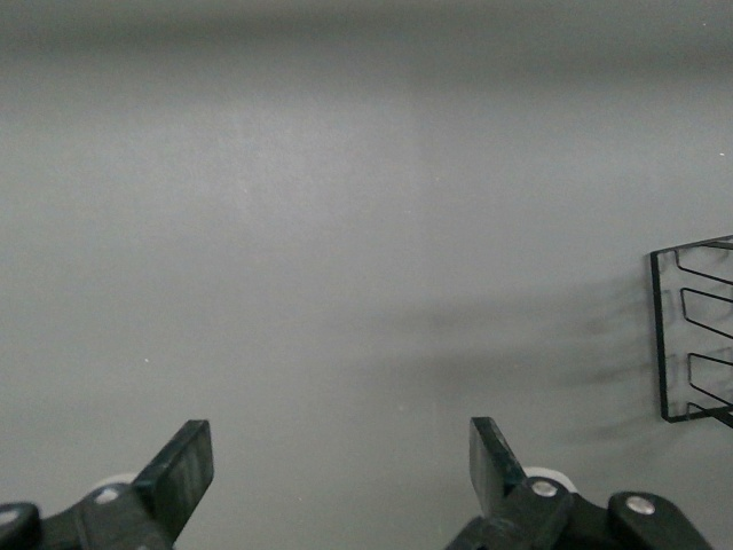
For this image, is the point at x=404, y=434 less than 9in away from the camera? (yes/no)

no

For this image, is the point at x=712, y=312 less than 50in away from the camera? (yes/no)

yes

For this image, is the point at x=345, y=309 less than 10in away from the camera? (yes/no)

no

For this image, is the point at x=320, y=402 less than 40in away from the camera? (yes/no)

yes

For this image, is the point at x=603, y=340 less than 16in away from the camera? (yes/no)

no

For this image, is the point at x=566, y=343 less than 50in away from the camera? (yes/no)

yes

